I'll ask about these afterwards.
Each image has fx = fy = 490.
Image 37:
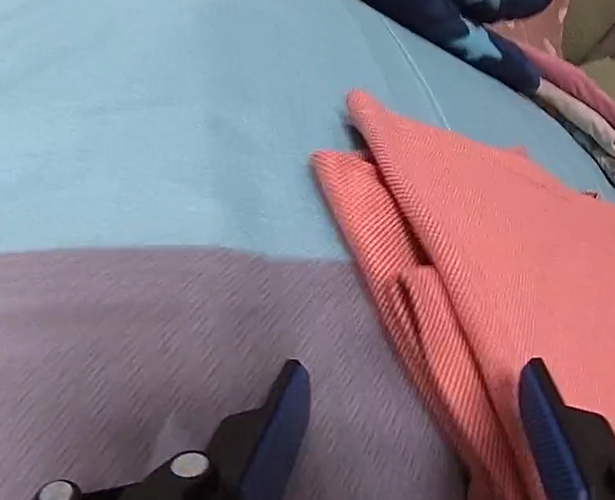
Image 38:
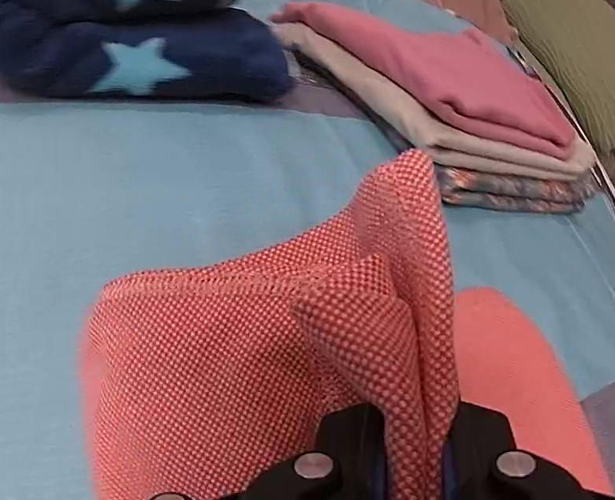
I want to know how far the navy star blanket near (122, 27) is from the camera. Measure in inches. 10.5 inches.
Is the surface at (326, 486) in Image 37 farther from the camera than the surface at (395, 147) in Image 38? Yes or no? No.
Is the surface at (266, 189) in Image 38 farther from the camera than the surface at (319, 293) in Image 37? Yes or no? Yes.
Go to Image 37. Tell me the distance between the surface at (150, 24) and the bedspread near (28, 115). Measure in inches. 3.0 inches.
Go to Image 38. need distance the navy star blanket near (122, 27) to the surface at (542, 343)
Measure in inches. 12.9 inches.
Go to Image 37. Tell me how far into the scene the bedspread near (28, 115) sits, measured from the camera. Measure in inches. 5.7 inches.
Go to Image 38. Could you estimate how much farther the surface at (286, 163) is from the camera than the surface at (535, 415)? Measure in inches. 2.7 inches.
